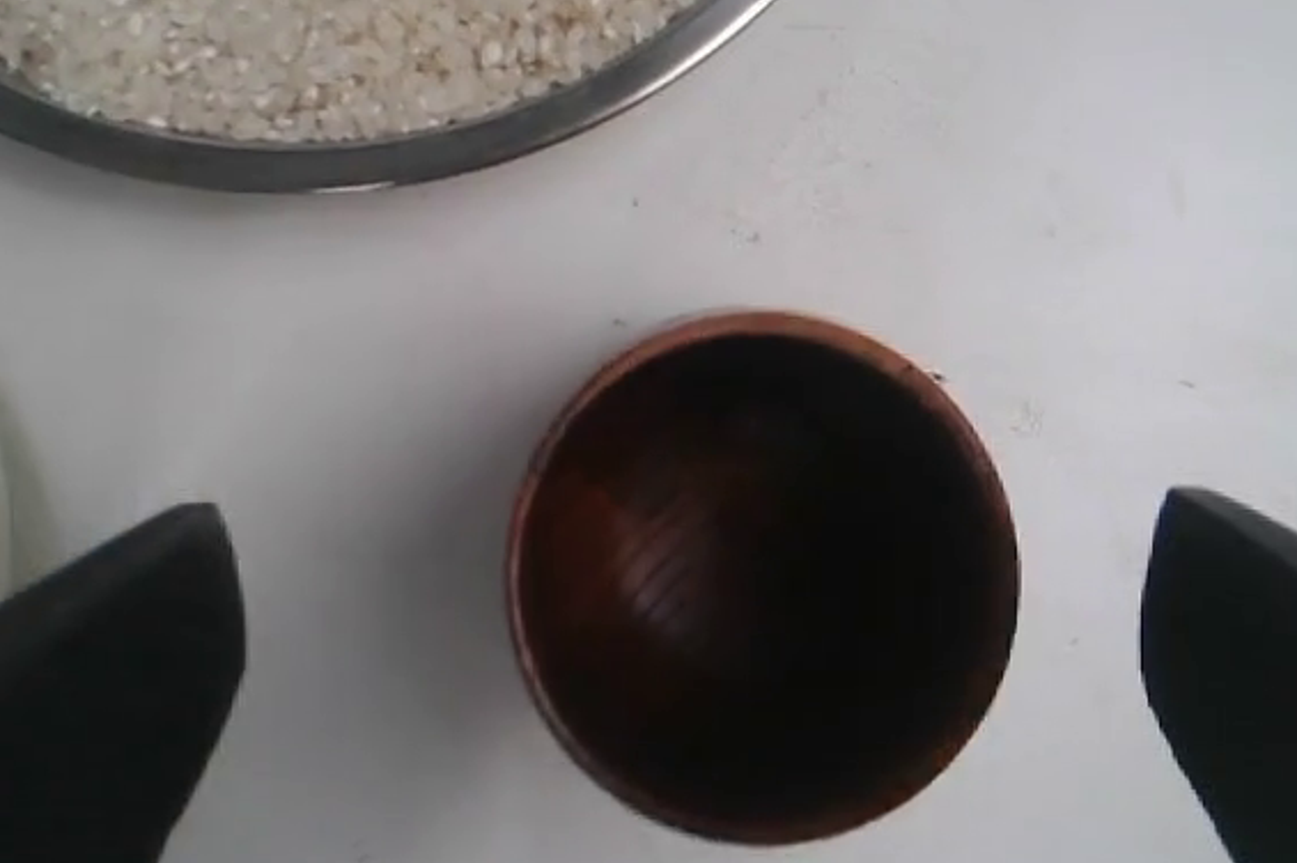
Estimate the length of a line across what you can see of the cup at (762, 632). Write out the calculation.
Actual size ≈ 6.8 cm
Endpoints: (762, 313), (762, 845)
Apparent size = 845 - 313 = 532 px
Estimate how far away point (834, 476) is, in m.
0.210
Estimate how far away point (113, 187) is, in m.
0.229
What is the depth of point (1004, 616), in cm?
14.8
